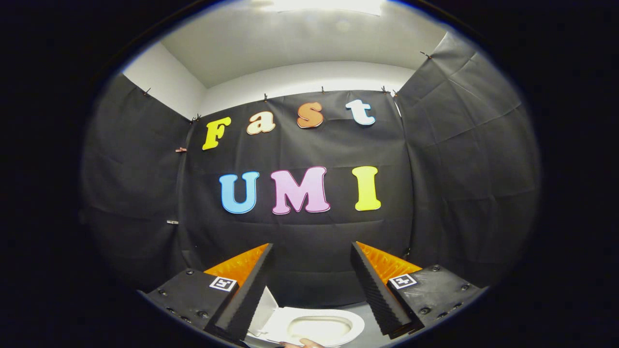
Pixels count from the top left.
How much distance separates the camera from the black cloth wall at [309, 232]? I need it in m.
That's 0.886 m.
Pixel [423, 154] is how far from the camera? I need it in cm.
82.1 cm, roughly.
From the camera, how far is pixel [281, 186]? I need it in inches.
I'd estimate 38.8 in.
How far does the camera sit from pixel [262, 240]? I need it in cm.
That's 90.8 cm.
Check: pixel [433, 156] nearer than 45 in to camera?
yes
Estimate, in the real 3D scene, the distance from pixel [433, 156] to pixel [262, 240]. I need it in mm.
It's about 1210 mm.
